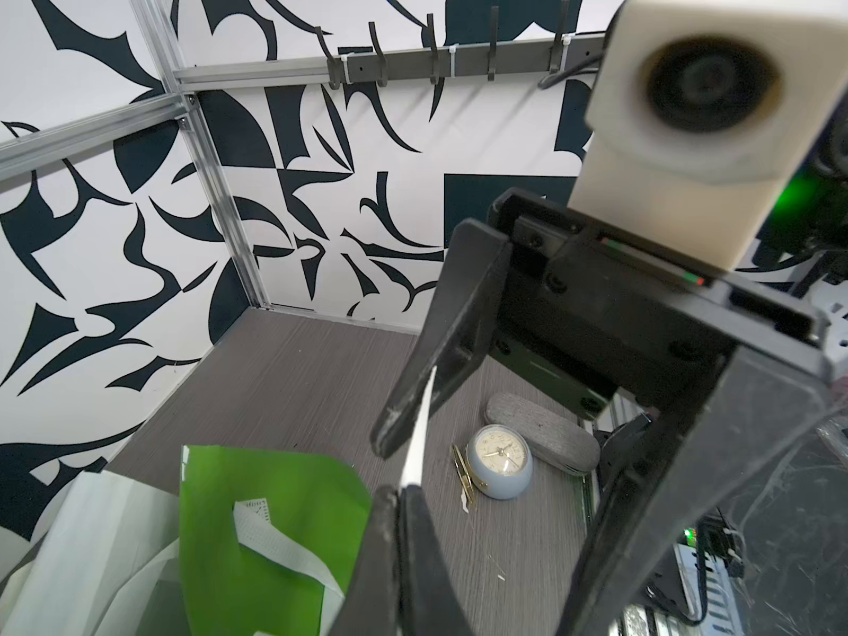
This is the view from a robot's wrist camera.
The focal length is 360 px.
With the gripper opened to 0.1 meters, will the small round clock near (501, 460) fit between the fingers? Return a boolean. True
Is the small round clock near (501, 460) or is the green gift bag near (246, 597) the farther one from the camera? The small round clock.
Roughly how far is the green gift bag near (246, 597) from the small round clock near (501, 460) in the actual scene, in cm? About 33.7 centimeters.
